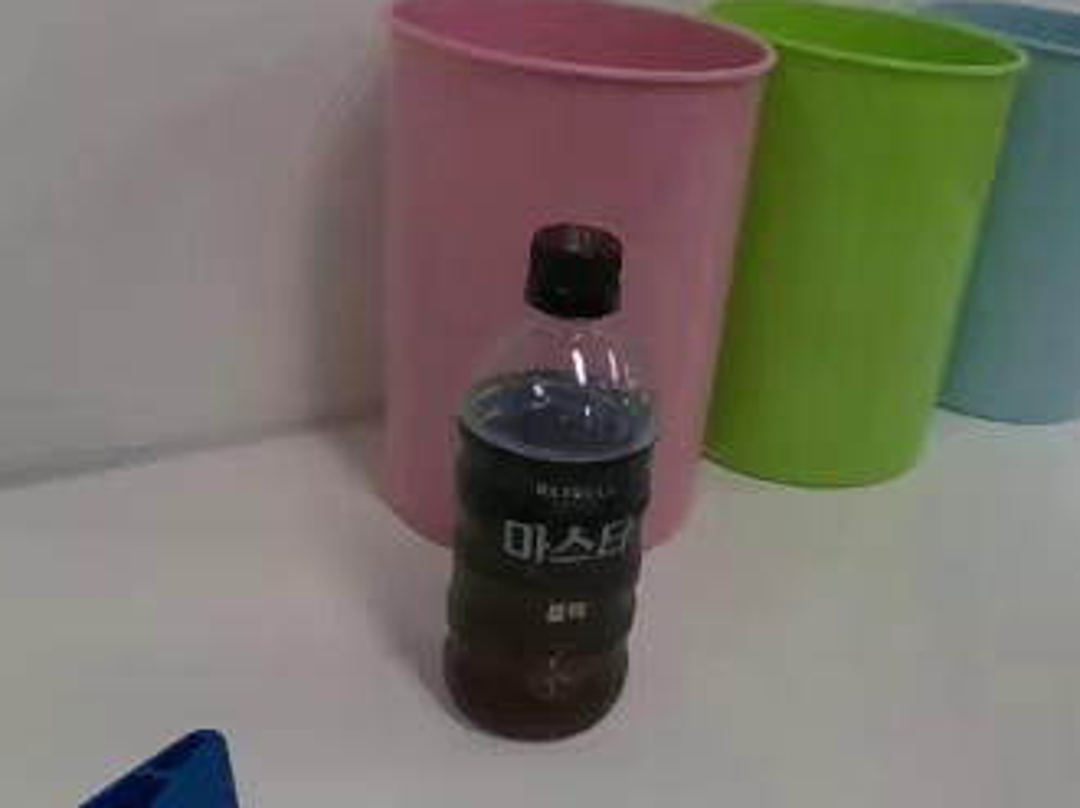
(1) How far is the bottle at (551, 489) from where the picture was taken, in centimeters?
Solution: It's roughly 41.8 cm from the lens.
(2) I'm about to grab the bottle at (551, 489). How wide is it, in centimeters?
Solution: Probably around 6.6 cm.
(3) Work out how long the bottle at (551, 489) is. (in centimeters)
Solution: around 18.7 cm
